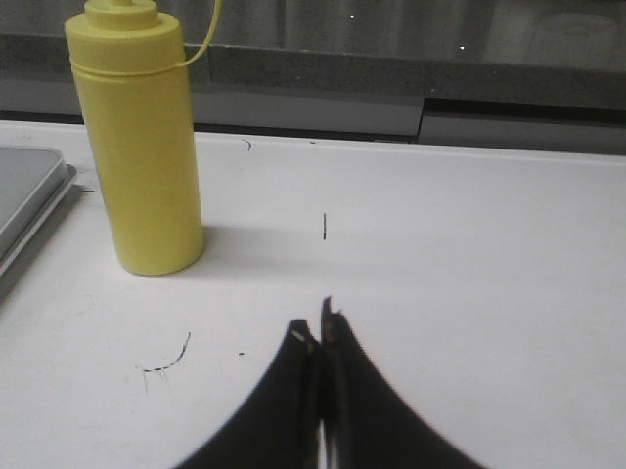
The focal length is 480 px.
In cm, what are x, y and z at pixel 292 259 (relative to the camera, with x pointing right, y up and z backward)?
(-1.3, -2.7, -36.0)

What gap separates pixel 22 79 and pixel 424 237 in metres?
0.434

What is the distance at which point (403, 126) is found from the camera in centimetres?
52.9

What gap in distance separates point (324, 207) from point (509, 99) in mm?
233

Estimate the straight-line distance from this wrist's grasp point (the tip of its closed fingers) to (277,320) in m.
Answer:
0.197

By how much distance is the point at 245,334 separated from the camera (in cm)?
29.9

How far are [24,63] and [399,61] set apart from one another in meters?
0.373

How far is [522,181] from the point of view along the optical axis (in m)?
0.475

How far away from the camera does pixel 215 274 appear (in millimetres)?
343

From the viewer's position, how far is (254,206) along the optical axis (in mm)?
416

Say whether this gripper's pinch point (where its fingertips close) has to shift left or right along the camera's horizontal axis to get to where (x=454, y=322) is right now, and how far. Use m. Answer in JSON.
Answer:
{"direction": "right", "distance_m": 0.091}

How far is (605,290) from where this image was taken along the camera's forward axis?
0.349m

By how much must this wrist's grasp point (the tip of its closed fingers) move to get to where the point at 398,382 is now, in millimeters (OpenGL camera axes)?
(47, -59, -159)

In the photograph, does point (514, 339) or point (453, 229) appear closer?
point (514, 339)

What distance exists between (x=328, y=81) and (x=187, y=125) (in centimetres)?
23.1

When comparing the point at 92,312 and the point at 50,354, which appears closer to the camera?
the point at 50,354

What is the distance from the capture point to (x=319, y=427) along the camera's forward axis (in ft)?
0.321

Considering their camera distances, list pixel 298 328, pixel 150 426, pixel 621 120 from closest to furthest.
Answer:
pixel 298 328, pixel 150 426, pixel 621 120

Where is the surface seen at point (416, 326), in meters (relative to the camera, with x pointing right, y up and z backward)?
(0.068, -0.067, -0.311)

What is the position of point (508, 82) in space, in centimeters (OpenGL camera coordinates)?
(19.7, 14.0, -48.3)

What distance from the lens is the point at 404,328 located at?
309mm

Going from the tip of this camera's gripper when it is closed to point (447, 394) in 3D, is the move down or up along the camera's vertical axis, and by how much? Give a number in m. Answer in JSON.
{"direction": "down", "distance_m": 0.064}

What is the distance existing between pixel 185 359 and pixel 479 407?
0.168 meters

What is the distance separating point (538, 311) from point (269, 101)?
12.90 inches

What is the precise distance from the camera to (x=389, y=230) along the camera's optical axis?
0.397m

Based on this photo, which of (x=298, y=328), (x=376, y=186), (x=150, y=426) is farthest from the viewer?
(x=376, y=186)

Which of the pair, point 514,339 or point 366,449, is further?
point 514,339
